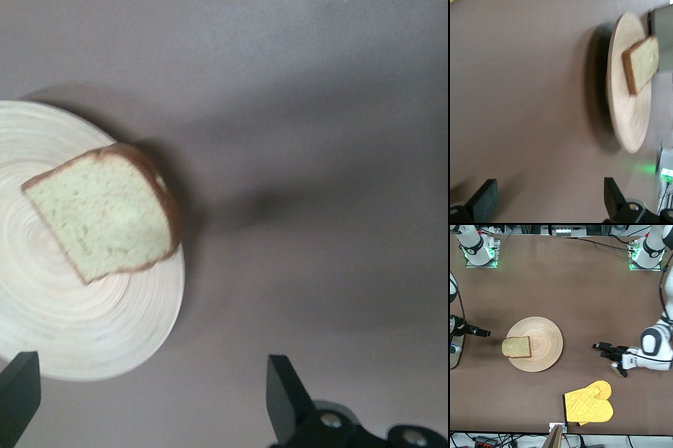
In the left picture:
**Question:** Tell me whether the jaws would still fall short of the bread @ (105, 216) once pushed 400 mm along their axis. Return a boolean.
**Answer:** false

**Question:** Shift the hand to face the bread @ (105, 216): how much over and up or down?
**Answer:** 55 mm left, 44 mm up

